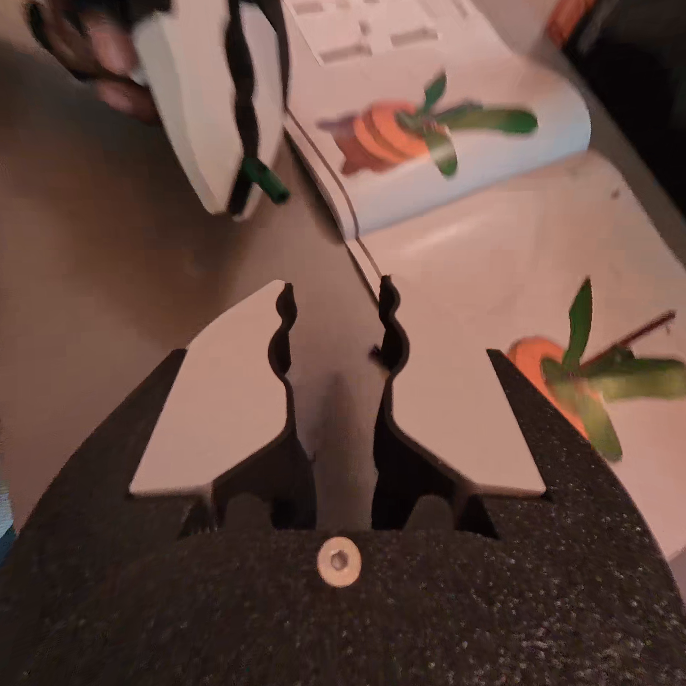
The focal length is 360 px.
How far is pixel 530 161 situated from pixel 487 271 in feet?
0.27

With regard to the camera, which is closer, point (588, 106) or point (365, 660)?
point (365, 660)

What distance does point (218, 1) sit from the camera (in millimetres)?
114

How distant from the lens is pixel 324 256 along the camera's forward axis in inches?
7.44

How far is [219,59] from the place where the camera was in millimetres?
114

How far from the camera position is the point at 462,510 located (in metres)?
0.07

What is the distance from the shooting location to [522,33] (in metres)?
0.25

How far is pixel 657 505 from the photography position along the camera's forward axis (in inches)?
6.92

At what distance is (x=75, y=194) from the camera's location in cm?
18.2

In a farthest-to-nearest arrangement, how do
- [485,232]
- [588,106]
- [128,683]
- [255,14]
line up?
[588,106]
[485,232]
[255,14]
[128,683]

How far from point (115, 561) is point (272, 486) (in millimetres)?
28

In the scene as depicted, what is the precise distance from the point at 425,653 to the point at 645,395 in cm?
20.5

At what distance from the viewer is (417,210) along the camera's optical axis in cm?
19.9

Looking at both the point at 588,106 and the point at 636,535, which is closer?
the point at 636,535

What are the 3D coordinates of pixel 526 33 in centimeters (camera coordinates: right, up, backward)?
(13.6, 23.0, -24.6)

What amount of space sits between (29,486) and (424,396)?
16.7 centimetres

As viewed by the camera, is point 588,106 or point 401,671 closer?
point 401,671

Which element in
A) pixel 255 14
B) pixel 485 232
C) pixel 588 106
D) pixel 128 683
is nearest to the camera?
pixel 128 683

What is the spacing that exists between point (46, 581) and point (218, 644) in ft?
0.09

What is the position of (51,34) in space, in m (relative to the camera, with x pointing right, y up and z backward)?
(-0.127, 0.135, -0.145)

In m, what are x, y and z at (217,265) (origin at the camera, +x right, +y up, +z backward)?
(-0.064, 0.041, -0.181)

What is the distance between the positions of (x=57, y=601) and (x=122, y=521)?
0.01 m

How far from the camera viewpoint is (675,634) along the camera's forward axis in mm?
50
